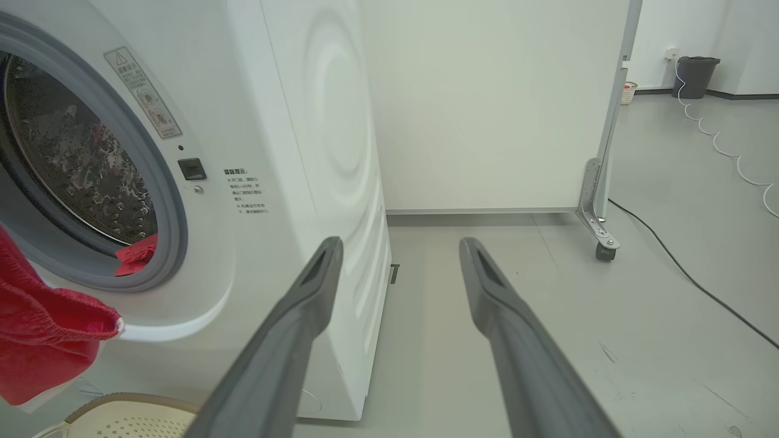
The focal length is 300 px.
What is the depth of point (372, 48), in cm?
74.0
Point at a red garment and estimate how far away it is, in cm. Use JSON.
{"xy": [134, 254], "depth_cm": 37.3}
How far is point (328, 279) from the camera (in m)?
0.089
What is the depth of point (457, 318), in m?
0.682
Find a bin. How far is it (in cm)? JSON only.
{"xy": [696, 67], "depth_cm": 230.1}
